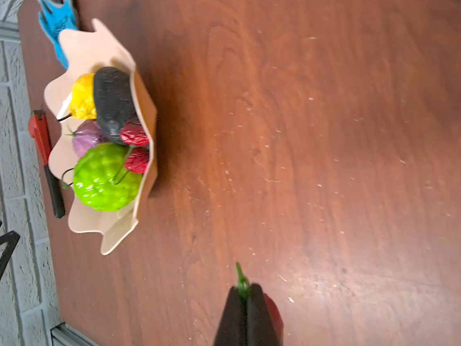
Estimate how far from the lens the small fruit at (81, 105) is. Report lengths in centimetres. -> 34.1 cm
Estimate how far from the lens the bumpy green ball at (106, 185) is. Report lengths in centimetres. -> 30.6 cm
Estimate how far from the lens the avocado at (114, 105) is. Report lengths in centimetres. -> 30.6 cm
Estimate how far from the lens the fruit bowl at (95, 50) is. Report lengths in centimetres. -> 35.0 cm
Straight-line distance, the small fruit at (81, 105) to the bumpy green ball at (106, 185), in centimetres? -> 10.5 cm
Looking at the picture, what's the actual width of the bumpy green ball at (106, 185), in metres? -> 0.059 m
